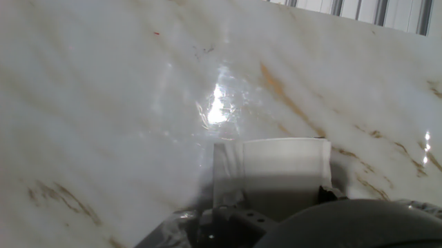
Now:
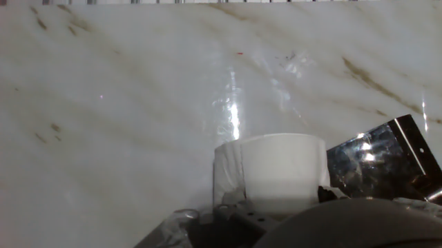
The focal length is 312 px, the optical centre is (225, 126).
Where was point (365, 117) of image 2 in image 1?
[266, 128]
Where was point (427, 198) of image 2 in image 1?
hidden
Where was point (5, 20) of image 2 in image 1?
out of view
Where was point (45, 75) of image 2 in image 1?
out of view
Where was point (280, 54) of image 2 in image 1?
[198, 44]
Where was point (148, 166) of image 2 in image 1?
[35, 126]
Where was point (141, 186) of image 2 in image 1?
[23, 144]
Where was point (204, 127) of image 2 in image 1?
[101, 100]
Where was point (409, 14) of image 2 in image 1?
[344, 33]
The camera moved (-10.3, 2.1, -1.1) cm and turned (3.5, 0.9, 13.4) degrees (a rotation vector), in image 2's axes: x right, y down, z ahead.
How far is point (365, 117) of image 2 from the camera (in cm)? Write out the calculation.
In image 1: (266, 128)
Lens distortion: small
Without the rotation = (266, 128) rotated by (-3.5, -0.9, -13.4) degrees = (263, 138)
Shift in x = 263 − 365 = -102 px
Pixels from centre = 263 − 225 = 38 px
Depth = (focal length × move right − pixels from centre × move ahead) / shift = (312 × (-10.3) − 38 × (-1.1)) / (-102) = (-3213.6 − (-41.8)) / (-102) = -3171.8 / (-102) = 31.1 cm
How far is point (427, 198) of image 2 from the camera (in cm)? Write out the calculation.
In image 1: hidden, so can't triangulate
Depth by eye ≈ 30.2 cm
